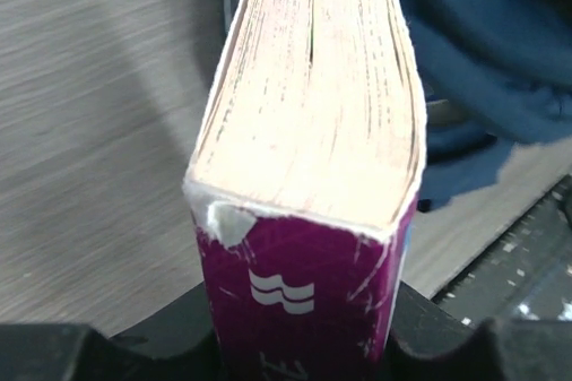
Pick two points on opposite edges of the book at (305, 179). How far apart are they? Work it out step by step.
Actual size ≈ 2.8 cm
Endpoints: (193, 155), (415, 204)
Size in the image = √((415 - 193)² + (204 - 155)²) = 227 px
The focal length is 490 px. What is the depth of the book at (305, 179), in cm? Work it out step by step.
Distance = focal length × actual size / size in the image = 490 × 2.8 / 227 = 6.0 cm
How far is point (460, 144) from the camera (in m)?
0.372
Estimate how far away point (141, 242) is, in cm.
30.6
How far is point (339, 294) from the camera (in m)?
0.062
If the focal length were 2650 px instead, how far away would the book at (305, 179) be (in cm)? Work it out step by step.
Distance = focal length × actual size / size in the image = 2650 × 2.8 / 227 = 32.7 cm
